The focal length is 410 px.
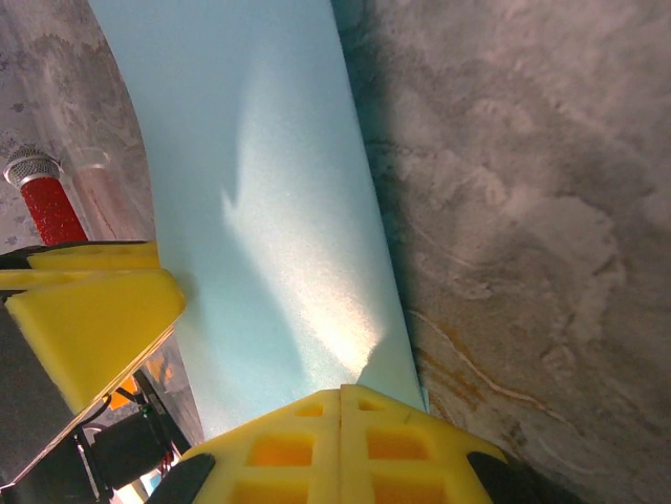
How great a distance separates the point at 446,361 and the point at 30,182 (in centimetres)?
52.3

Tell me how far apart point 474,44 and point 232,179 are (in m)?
0.064

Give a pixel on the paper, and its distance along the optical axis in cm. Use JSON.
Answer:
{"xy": [262, 209], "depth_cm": 9.0}

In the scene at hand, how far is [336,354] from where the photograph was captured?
8.9 centimetres

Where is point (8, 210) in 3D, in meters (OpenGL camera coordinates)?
(-0.463, 0.059, -0.572)

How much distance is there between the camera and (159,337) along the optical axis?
127mm

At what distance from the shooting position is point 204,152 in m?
0.101

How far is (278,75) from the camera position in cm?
7.1

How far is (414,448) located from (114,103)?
189 millimetres

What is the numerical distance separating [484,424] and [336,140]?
2.04 inches

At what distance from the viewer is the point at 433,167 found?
0.057 meters

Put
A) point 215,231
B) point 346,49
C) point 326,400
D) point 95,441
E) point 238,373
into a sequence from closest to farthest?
point 346,49 < point 326,400 < point 215,231 < point 238,373 < point 95,441

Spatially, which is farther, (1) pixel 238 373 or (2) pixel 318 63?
(1) pixel 238 373

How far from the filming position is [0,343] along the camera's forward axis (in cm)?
10.3

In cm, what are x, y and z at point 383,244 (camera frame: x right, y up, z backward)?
(0.8, 0.1, -6.9)

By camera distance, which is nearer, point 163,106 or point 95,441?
point 163,106

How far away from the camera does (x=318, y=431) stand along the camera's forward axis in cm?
7.1

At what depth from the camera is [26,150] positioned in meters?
0.456
